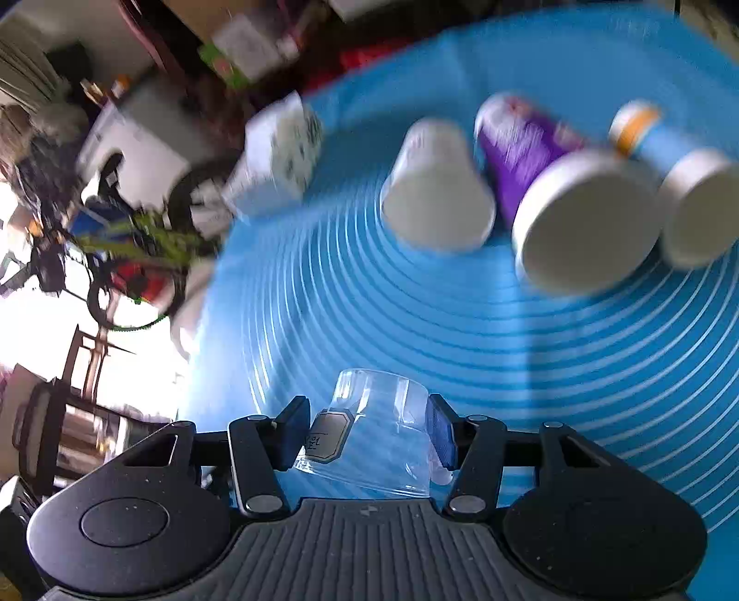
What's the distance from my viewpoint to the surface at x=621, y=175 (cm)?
About 8.7 cm

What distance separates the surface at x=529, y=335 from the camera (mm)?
About 161 mm

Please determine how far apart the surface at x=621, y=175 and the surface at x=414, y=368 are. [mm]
About 141 mm

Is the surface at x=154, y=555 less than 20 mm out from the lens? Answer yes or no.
No

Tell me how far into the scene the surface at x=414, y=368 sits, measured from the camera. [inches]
About 7.4 in

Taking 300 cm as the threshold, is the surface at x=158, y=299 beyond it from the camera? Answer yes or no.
No

